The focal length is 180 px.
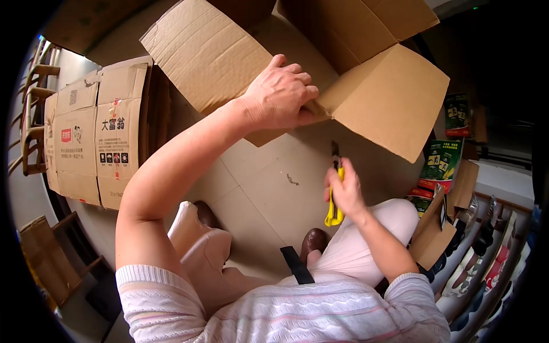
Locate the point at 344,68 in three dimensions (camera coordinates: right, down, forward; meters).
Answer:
(0.221, -0.321, 0.492)

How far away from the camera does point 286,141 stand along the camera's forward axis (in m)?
0.573

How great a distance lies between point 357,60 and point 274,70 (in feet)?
1.224

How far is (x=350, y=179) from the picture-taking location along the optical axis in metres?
0.301

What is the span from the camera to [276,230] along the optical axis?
60.3 centimetres

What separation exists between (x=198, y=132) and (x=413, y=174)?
2.924ft

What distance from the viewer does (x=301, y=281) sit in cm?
30.6

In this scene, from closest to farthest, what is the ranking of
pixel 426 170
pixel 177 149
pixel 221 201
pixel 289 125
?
1. pixel 177 149
2. pixel 289 125
3. pixel 221 201
4. pixel 426 170

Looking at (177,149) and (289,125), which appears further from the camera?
(289,125)

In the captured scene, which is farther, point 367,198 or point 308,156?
point 367,198

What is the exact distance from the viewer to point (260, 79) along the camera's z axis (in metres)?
0.224

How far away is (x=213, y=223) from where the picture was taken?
54.3cm

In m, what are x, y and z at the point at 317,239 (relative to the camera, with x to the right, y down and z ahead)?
(0.147, 0.269, 0.592)

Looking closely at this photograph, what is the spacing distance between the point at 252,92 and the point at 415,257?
0.831 metres

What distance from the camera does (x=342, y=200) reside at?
0.298 m

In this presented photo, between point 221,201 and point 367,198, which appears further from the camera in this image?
point 367,198

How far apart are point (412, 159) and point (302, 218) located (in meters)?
0.472

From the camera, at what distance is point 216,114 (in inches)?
7.95

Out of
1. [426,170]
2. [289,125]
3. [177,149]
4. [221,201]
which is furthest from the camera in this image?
[426,170]

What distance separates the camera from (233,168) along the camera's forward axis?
56.0 centimetres

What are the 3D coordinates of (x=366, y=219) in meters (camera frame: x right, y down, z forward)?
(0.164, 0.099, 0.286)

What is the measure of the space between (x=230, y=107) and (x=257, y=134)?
13.3 centimetres

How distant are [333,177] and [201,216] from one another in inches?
16.95
